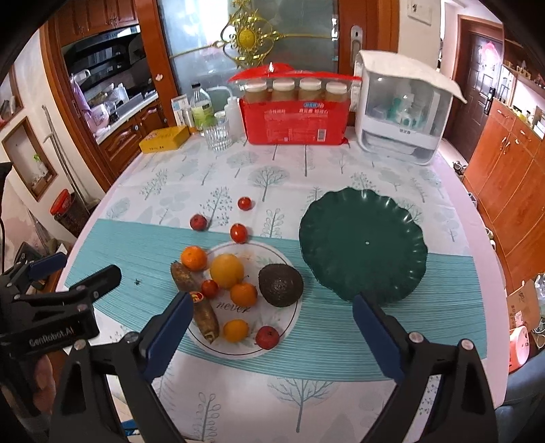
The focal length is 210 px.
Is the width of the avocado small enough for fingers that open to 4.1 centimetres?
No
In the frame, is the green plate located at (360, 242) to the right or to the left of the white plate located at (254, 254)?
Right
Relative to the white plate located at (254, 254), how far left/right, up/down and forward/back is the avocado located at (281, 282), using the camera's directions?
Right by 4.3 centimetres, then down by 2.9 centimetres, then back by 8.6 centimetres
